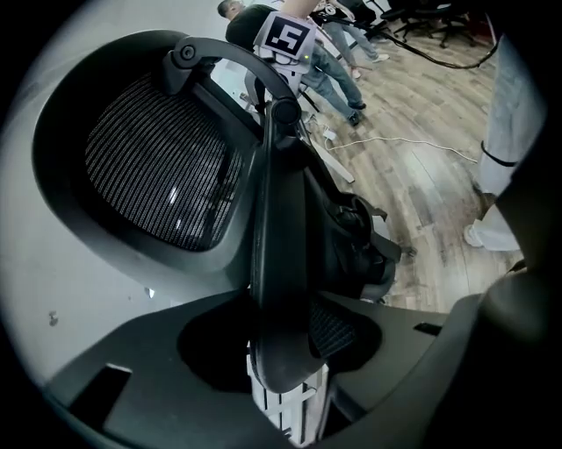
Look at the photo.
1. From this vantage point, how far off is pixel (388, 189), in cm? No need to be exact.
~82 centimetres
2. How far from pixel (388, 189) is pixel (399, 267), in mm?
~562 millimetres
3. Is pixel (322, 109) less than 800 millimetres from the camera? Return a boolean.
False
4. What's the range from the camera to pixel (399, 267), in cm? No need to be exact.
~67 centimetres
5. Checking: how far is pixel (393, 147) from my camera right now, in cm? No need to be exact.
~79 centimetres
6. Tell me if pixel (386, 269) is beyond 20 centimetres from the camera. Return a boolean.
True
